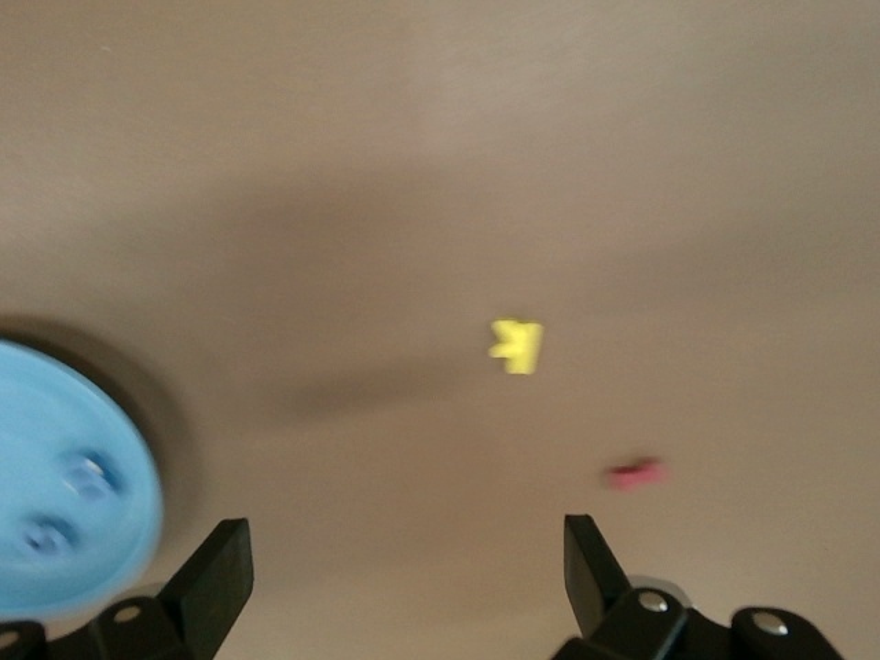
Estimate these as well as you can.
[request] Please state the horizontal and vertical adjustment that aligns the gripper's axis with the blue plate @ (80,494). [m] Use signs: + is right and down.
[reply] -0.221, 0.064
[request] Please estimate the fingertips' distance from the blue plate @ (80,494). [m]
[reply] 0.286
